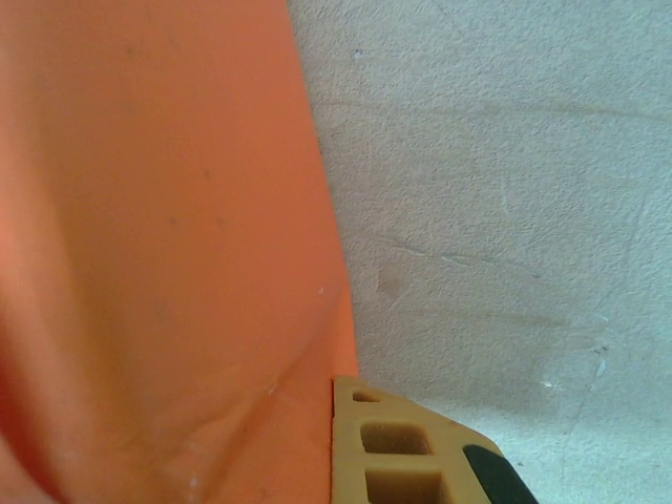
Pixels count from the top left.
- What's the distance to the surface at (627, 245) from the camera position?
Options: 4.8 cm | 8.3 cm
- 8.3 cm
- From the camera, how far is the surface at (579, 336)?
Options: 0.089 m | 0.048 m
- 0.089 m
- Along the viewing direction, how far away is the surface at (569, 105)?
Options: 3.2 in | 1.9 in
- 3.2 in
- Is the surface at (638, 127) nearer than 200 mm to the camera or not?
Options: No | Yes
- Yes
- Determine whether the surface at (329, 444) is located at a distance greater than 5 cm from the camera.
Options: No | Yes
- Yes
